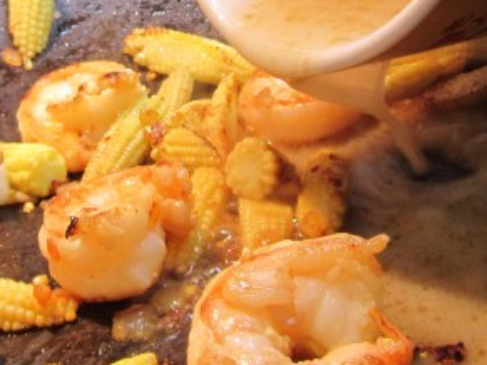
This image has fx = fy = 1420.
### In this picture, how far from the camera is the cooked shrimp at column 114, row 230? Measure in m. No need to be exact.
0.33 metres

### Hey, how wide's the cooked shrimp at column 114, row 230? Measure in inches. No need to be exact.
1 inch

